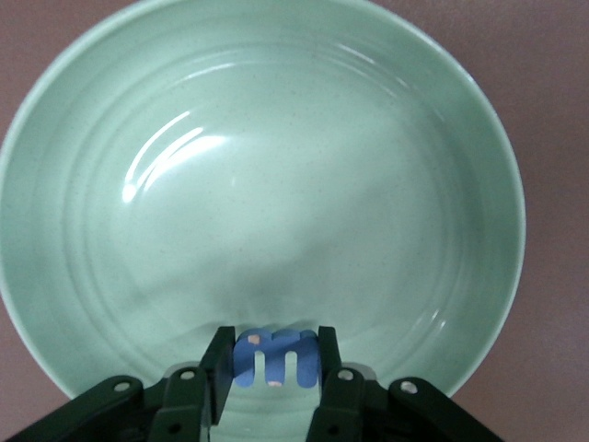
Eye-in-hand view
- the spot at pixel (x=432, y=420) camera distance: 0.094 m
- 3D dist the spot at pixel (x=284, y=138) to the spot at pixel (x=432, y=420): 0.107 m
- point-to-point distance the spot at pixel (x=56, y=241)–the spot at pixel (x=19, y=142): 0.043 m
